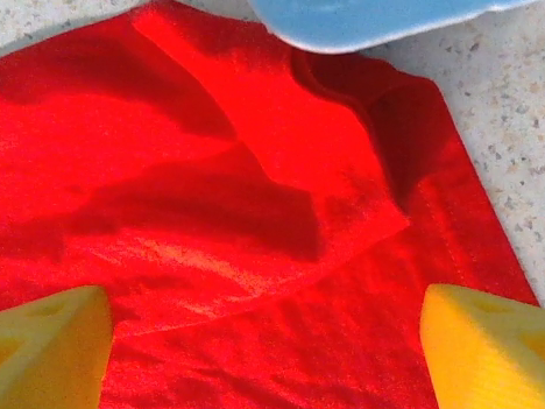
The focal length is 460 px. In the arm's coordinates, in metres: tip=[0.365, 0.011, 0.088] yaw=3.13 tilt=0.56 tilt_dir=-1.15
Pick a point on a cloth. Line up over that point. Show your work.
Cloth: at (266, 198)
Where the gripper would land: (302, 262)
Offset right in the picture ≈ -0.014 m
Offset up in the picture ≈ 0.018 m
Picture right, in the arm's axes = (cos(yaw), sin(yaw)) = (cos(3.13), sin(3.13)) = (-1.000, 0.012)
Picture up, in the arm's axes = (-sin(yaw), cos(yaw)) = (-0.012, -1.000)
Move = offset right · picture right + offset up · picture up = -0.014 · (-1.000, 0.012) + 0.018 · (-0.012, -1.000) = (0.014, -0.018) m
New position = tip + move = (0.365, 0.011) + (0.014, -0.018) = (0.379, -0.007) m
Length of the move = √(0.014² + (-0.018)²) = 0.023 m
Lined up already (within 0.02 m)? 0.023 ≥ 0.02, so no
